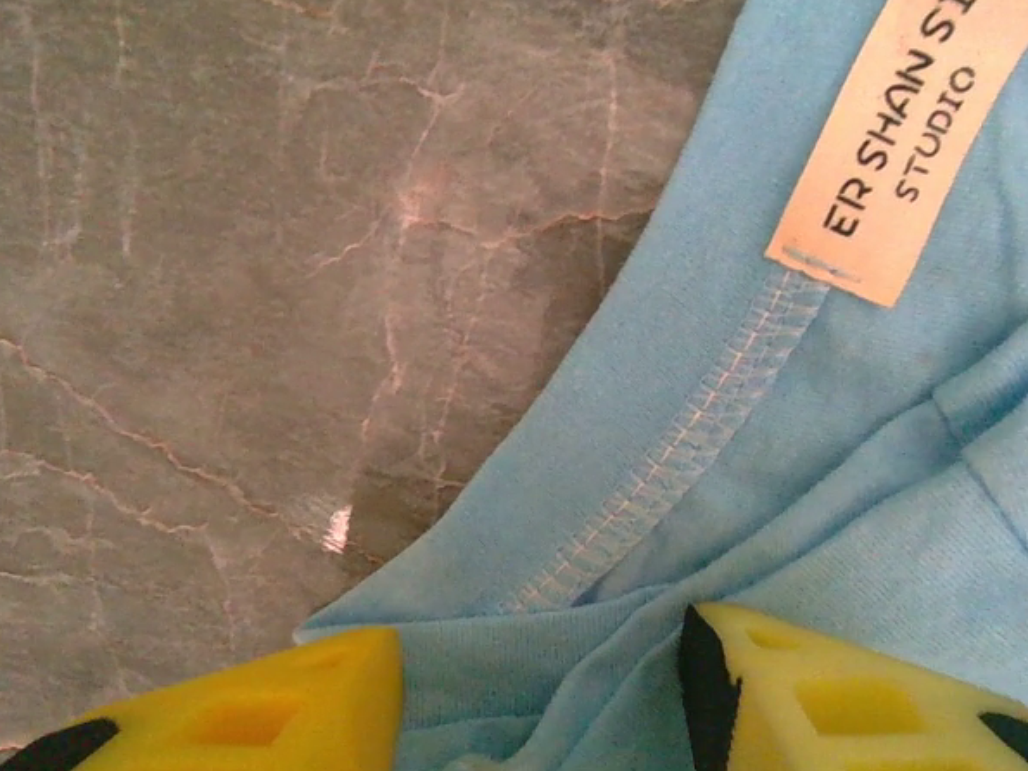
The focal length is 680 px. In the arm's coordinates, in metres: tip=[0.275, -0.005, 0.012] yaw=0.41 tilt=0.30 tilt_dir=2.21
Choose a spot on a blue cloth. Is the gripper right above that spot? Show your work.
Blue cloth: at (766, 439)
Where the gripper would land: (541, 635)
Gap right in the image ~ 0.030 m
Gap up in the image ~ 0.028 m
Image right, in the arm's axes = (cos(yaw), sin(yaw)) = (cos(0.41), sin(0.41)) = (0.917, 0.399)
Image up, in the arm's axes = (-sin(yaw), cos(yaw)) = (-0.399, 0.917)
Move = gap right * image right + gap up * image up = 0.030 * (0.917, 0.399) + 0.028 * (-0.399, 0.917) = (0.016, 0.038) m
New position = tip + move = (0.275, -0.005) + (0.016, 0.038) = (0.291, 0.033) m
Length of the move = sqrt(0.016**2 + 0.038**2) = 0.041 m
Lined up (within 0.02 m)? 0.041 >= 0.02, so no
